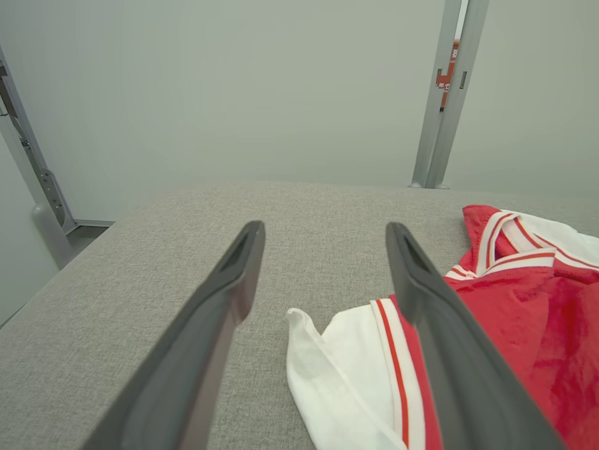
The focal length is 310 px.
Input: Tell me how far into the scene the spot at pixel (279, 277) sits, measured from the camera.
Output: 28 cm
Input: Is the red jersey near (572, 325) out past 13 cm from the camera?
Output: yep
Input: Can you tell if the spot at pixel (562, 230) is closer to the camera than the spot at pixel (99, 342)?
Output: nope
Input: Depth-wise, which is further back, the spot at pixel (169, 205) or the spot at pixel (246, 129)?
Output: the spot at pixel (246, 129)
Input: Judge whether the spot at pixel (396, 203) lies more than 30 cm away from the camera.
Output: yep
Input: How much distance lies between the red jersey near (572, 325) and the spot at pixel (99, 342), point to point?
Output: 34 cm
Input: What's the range from the camera to the spot at pixel (241, 33)?
Output: 60 cm
Input: Estimate the real-world distance between the spot at pixel (396, 203) and the spot at pixel (169, 205).
Output: 30 cm
